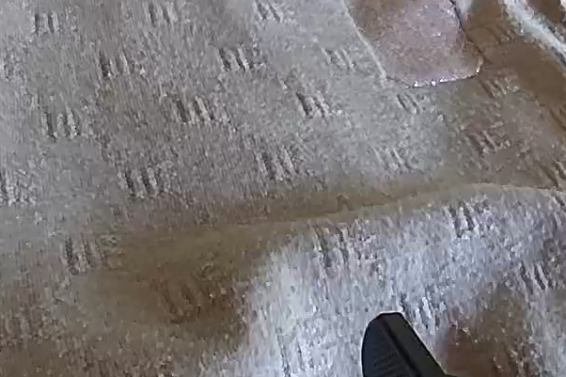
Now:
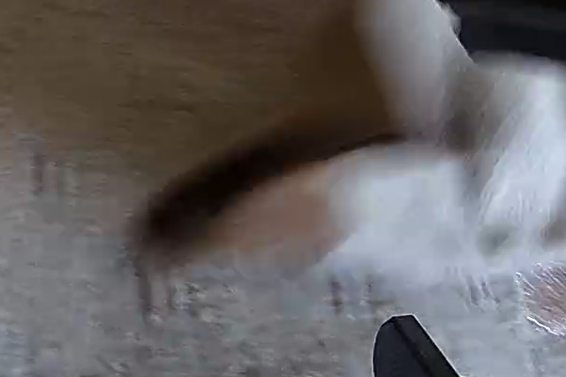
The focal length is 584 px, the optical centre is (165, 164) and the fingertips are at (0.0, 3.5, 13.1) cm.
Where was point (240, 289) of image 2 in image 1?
[161, 58]
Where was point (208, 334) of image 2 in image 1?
[144, 80]
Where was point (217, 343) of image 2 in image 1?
[150, 84]
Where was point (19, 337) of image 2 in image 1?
[32, 91]
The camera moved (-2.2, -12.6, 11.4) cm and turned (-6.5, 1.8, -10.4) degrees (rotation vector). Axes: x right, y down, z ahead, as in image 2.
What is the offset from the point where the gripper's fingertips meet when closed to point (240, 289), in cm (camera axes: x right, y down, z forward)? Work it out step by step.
Match in image 1: (161, 58)
Lens distortion: small
Corrected for the turn = (161, 58) rotated by (6.5, -1.8, 10.4) degrees = (168, -12)
Parallax in y = -12 - 289 = -301 px
Pixels from centre = -12 - 164 = -176 px
Depth = (focal length * move down - pixels from centre * move ahead) / parallax = (584 * (-12.6) - (-176) * 11.4) / (-301) = (-7358.4 - (-2006.4)) / (-301) = -5352 / (-301) = 17.8 cm
Right of the camera = (x - centre x) * depth / focal length = (240 - 165) * 17.8 / 584 = 2.3 cm
Down from the camera = (y - centre y) * depth / focal length = (289 - 164) * 17.8 / 584 = 3.8 cm
From the fingertips = (right, down, depth) - fingertips = (2.3, 3.8, 17.8) - (0.0, 3.5, 13.1) = (2.3, 0.3, 4.7) cm
If I closed now, would that point be between the fingertips? no
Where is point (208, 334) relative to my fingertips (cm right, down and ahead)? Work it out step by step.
Match in image 1: (144, 80)
Lens distortion: small
Corrected for the turn = (144, 80) rotated by (6.5, -1.8, 10.4) degrees = (147, 7)
Parallax in y = 7 - 334 = -327 px
Pixels from centre = 7 - 164 = -157 px
Depth = (focal length * move down - pixels from centre * move ahead) / parallax = (584 * (-12.6) - (-157) * 11.4) / (-327) = (-7358.4 - (-1789.8)) / (-327) = -5568.6 / (-327) = 17.0 cm
Right of the camera ~ 1.3 cm
Down from the camera ~ 5.1 cm
From the fingertips = (right, down, depth) - fingertips = (1.3, 5.1, 17.0) - (0.0, 3.5, 13.1) = (1.3, 1.6, 3.9) cm
If I closed now, would that point be between the fingertips? no
